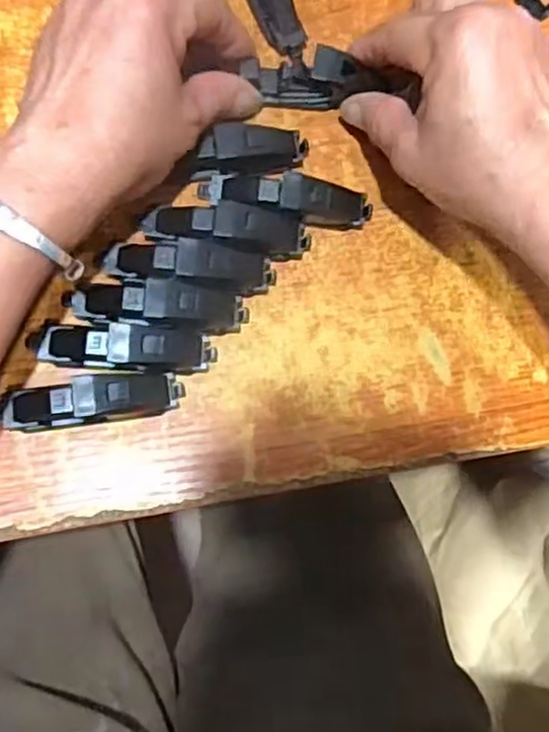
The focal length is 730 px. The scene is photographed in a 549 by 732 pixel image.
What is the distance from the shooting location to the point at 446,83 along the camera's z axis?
288 mm

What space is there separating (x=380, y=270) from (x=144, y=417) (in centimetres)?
13.6

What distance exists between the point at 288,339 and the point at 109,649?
237mm

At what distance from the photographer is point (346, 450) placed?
344mm

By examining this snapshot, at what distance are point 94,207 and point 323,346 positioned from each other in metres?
0.126

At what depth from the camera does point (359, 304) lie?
1.168 feet

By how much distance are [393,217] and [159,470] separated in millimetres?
168

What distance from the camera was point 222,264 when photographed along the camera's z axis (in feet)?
1.085

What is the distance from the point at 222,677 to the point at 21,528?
0.228m

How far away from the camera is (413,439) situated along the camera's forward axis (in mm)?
349

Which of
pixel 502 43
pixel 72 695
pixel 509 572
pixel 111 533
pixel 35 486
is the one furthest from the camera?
pixel 509 572

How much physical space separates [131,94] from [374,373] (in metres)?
0.166

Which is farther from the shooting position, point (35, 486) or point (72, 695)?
point (72, 695)

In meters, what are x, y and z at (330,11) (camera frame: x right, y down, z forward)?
(0.029, -0.187, 0.381)

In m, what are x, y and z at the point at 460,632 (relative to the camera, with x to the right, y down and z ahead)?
(0.189, 0.271, 0.748)

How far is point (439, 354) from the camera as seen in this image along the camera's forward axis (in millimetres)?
357

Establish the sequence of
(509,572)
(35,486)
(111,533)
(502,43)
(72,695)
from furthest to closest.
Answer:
(509,572) → (111,533) → (72,695) → (35,486) → (502,43)

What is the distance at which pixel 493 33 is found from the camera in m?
0.282

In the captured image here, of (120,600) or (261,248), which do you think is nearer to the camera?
(261,248)

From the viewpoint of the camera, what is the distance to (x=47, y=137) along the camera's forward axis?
0.279 metres

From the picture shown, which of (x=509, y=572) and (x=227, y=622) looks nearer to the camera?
(x=227, y=622)

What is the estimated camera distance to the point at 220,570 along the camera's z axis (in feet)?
1.657

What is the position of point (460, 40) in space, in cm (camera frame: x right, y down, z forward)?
(7.3, -12.7, 28.3)
